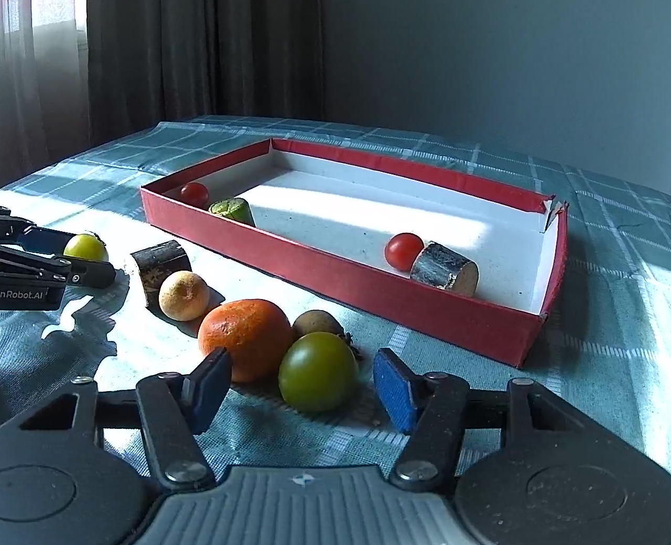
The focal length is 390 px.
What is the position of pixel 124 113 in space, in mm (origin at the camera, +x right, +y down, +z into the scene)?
(-560, -427, 884)

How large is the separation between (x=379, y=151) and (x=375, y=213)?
0.203m

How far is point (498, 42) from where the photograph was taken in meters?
0.912

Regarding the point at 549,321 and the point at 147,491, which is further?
the point at 549,321

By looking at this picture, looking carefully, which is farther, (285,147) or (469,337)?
(285,147)

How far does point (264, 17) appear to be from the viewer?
1.077m

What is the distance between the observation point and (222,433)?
0.489 ft

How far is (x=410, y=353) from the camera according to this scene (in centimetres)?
20.3

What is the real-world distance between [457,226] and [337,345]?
0.691 ft

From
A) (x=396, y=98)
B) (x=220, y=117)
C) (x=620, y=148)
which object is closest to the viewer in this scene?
(x=220, y=117)

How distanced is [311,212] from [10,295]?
0.249m

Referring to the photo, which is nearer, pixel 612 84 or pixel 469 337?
pixel 469 337

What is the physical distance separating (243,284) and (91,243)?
0.373ft

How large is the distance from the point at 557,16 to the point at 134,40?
3.715 feet

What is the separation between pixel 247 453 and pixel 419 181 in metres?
0.302

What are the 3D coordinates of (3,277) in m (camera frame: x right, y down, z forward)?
(-0.156, 0.004, 0.137)

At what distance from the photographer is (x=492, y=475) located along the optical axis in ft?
0.179

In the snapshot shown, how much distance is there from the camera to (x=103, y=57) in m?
0.739

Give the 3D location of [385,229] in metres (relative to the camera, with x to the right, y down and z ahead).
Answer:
(0.041, -0.034, 0.318)

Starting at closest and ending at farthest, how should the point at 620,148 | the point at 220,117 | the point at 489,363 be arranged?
the point at 489,363, the point at 220,117, the point at 620,148

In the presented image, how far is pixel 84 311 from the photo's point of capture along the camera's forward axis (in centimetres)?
21.2

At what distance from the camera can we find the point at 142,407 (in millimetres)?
75

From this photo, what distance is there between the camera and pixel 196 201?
0.330 metres
